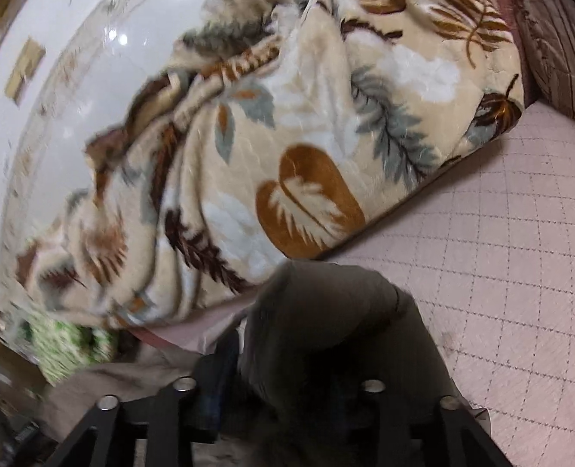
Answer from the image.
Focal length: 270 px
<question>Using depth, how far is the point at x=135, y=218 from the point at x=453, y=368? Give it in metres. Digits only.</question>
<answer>0.403</answer>
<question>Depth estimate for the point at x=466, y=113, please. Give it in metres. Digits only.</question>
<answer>0.192</answer>
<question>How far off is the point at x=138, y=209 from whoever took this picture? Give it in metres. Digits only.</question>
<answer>0.315</answer>
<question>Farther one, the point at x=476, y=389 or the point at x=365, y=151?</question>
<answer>point at x=365, y=151</answer>
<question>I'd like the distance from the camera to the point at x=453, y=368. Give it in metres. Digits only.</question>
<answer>0.159</answer>
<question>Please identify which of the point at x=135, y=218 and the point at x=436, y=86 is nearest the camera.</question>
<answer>point at x=436, y=86</answer>
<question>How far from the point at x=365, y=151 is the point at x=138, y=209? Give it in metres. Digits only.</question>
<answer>0.288</answer>
